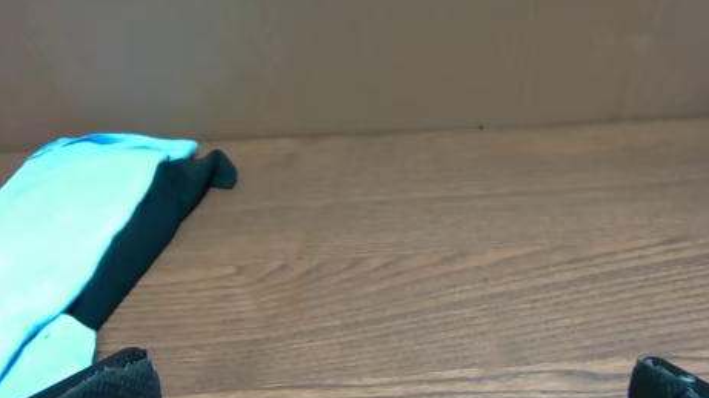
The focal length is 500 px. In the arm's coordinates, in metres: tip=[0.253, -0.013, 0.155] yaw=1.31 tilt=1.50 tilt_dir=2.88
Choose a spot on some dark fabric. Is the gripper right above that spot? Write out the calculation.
Dark fabric: at (185, 177)
Where the gripper would land: below the picture
Error right in the picture ≈ -0.202 m
Error up in the picture ≈ 0.361 m
Picture right, in the arm's axes = (cos(yaw), sin(yaw)) = (cos(1.31), sin(1.31)) = (0.258, 0.966)
Picture up, in the arm's axes = (-sin(yaw), cos(yaw)) = (-0.966, 0.258)
Move = error right × picture right + error up × picture up = -0.202 × (0.258, 0.966) + 0.361 × (-0.966, 0.258) = (-0.401, -0.102) m
Target = tip + move = (0.253, -0.013) + (-0.401, -0.102) = (-0.148, -0.115) m
Distance to move = √((-0.401)² + (-0.102)²) = 0.414 m
Lined up (within 0.02 m)? 0.414 ≥ 0.02, so no
